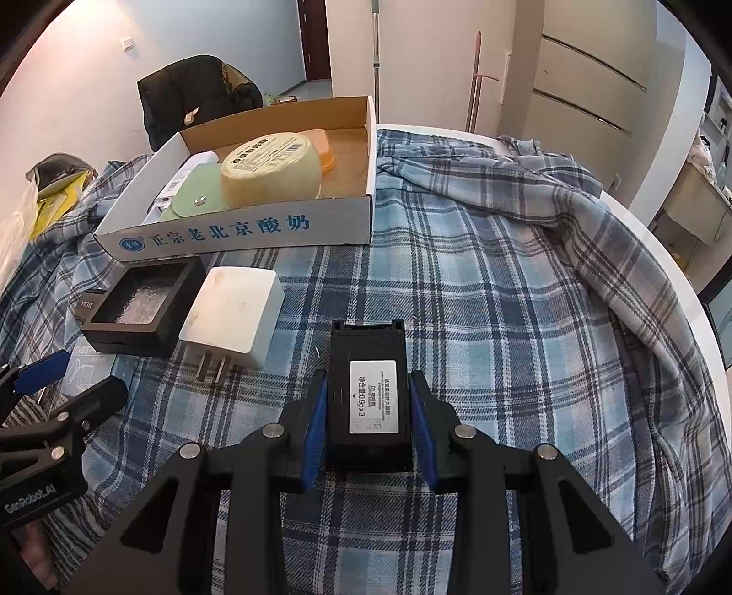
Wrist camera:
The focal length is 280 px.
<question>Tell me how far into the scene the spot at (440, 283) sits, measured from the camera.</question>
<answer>16 centimeters</answer>
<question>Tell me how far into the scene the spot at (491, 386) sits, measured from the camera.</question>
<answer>12 centimeters</answer>
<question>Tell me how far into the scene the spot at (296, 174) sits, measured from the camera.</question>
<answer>15 centimeters</answer>
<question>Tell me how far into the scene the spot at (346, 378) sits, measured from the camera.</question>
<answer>11 centimeters</answer>
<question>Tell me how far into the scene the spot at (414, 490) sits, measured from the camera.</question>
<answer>10 centimeters</answer>
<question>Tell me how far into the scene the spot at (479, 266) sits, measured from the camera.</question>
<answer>16 centimeters</answer>
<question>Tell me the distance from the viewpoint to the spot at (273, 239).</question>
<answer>17 centimeters</answer>
